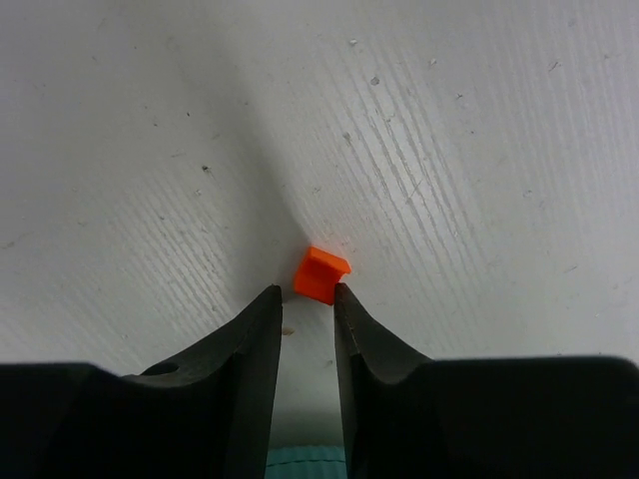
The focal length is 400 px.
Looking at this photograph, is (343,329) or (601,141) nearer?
(343,329)

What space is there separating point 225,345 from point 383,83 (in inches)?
3.70

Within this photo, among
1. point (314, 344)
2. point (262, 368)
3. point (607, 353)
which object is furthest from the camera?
point (607, 353)

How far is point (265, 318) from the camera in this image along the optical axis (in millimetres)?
109

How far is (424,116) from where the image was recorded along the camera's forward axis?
0.434 feet

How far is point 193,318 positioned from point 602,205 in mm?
166

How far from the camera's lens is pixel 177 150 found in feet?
0.418

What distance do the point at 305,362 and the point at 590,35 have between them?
15.7 cm

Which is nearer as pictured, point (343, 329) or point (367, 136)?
point (343, 329)

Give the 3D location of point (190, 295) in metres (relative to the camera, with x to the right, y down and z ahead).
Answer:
(-0.049, 0.020, 0.147)

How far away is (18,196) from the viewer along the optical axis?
12.7cm

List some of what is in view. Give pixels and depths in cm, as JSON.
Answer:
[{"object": "small orange lego", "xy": [322, 274], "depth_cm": 14.4}]

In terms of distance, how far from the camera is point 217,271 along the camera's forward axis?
14.5 centimetres

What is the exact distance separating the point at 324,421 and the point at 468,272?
0.092 meters

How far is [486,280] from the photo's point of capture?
0.525ft

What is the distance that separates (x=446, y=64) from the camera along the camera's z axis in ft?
0.417

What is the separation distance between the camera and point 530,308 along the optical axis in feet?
0.552

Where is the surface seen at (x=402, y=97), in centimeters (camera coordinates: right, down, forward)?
(2.7, -4.8, 12.9)
